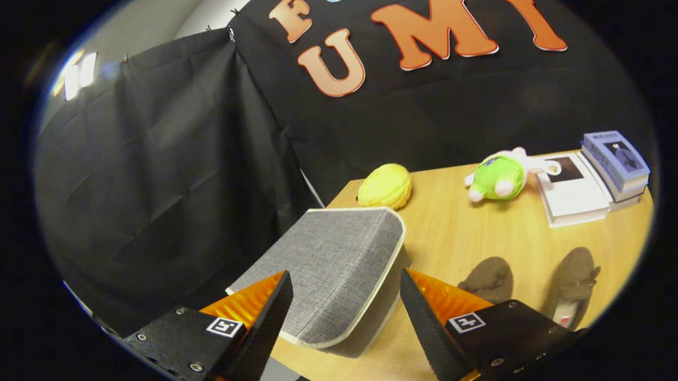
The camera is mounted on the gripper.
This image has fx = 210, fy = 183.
Camera-wise, the green plush toy near (x=500, y=177) or the yellow plush toy near (x=385, y=186), which is closer? Answer: the green plush toy
Camera-wise, the wooden table near (x=477, y=235) or pixel (x=241, y=154), which is closer? Answer: the wooden table near (x=477, y=235)
Camera-wise, pixel (x=382, y=170) or the storage box near (x=327, y=268), which is closer? Answer: the storage box near (x=327, y=268)
Camera-wise, pixel (x=496, y=125) or pixel (x=168, y=243), which is closer? Answer: pixel (x=496, y=125)
